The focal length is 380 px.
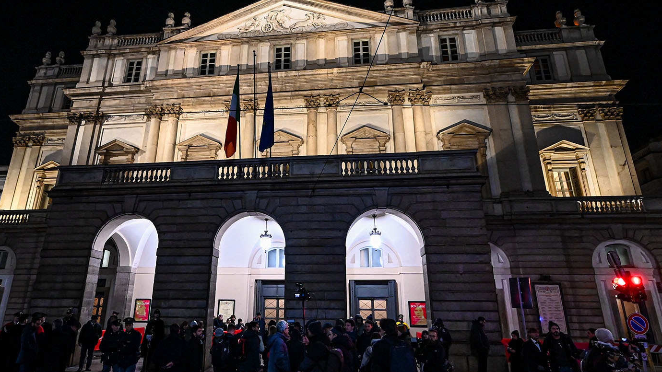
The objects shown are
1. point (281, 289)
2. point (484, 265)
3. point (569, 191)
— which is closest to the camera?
point (484, 265)

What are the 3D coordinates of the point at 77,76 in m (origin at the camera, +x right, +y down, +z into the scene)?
(-18.43, -7.96, 26.26)

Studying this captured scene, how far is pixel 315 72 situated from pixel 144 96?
10800mm

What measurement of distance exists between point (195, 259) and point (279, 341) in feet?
21.6

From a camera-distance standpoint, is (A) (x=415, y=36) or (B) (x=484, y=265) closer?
(B) (x=484, y=265)

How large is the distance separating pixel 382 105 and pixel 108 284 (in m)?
17.0

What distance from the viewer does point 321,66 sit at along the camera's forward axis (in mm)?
22568

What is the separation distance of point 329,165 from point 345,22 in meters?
14.0

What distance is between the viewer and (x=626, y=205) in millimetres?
18364

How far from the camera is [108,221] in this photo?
12.8m

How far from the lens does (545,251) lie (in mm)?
17195

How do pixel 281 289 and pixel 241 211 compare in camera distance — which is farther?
pixel 281 289

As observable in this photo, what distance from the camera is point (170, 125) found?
21.4 meters

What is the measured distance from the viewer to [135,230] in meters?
16.1

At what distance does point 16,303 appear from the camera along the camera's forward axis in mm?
17594

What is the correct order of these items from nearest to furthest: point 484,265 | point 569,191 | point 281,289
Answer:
point 484,265 → point 281,289 → point 569,191

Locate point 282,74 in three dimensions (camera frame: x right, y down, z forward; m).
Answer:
(-2.92, -6.44, 22.21)

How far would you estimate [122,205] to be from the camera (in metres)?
13.0

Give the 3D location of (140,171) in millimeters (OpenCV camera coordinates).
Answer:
(-7292, -534, 13806)

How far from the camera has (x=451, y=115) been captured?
21.9 meters

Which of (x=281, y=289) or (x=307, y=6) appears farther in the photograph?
(x=307, y=6)

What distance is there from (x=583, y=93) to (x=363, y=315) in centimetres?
1796

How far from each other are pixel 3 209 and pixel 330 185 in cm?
2156
